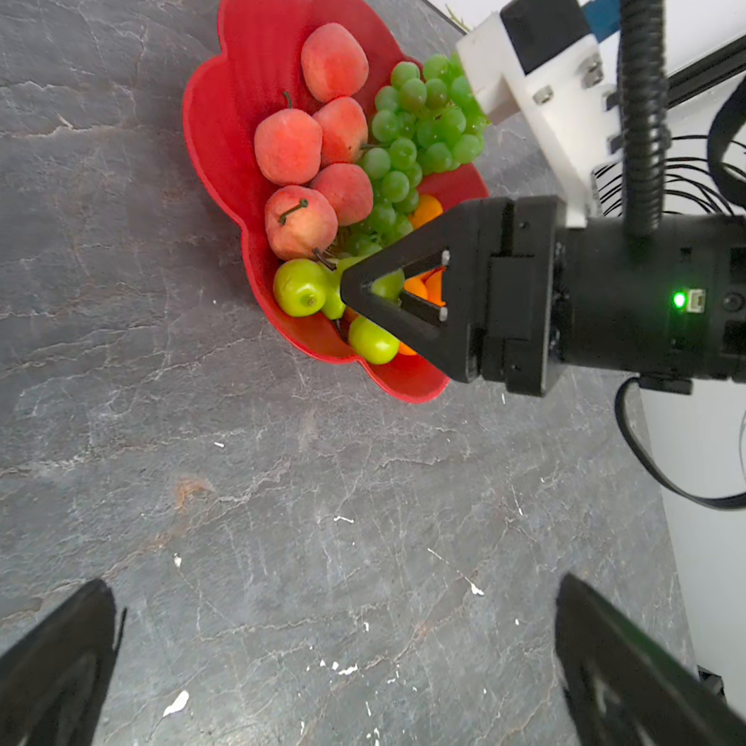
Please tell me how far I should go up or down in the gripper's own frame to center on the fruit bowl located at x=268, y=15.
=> 11.5 cm up
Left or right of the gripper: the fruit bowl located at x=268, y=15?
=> Left
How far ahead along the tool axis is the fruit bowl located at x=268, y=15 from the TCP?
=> 26.0 cm
